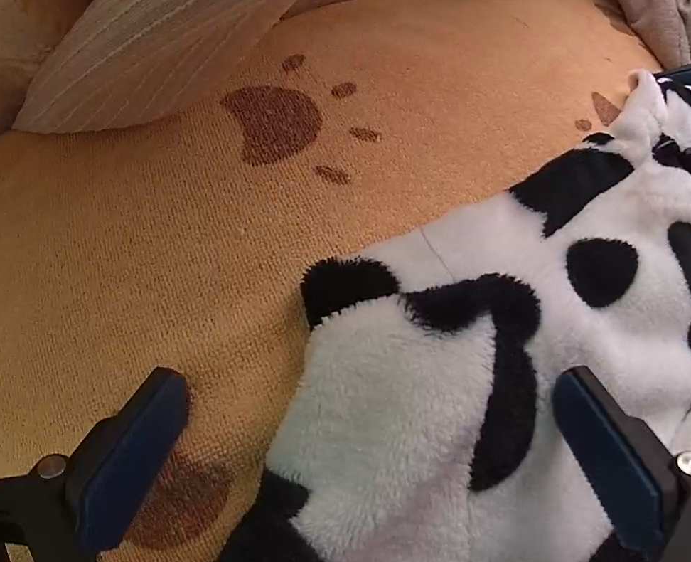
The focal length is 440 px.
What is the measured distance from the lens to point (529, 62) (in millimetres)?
196

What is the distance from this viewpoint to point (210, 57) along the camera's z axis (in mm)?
120

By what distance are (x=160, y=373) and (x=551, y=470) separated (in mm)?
107

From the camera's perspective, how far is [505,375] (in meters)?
0.10

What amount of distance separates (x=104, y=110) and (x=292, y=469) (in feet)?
0.41

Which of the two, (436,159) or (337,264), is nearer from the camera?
(337,264)

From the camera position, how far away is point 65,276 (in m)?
0.12

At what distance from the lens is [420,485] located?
0.09 metres

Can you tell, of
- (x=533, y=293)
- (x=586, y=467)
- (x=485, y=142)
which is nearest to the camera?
(x=586, y=467)

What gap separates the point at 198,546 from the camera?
0.10 m

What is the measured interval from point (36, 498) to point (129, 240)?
90mm

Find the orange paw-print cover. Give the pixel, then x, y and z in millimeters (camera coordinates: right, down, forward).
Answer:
[109,215], at (-80, -20, 131)

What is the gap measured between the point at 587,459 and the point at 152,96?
0.17 metres

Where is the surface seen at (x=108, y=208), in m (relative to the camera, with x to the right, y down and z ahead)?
(-0.082, -0.023, 0.132)

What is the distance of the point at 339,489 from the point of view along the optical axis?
0.272ft

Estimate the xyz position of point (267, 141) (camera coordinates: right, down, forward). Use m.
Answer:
(-0.029, -0.050, 0.152)

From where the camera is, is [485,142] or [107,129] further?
[485,142]

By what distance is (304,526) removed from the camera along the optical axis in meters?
0.08
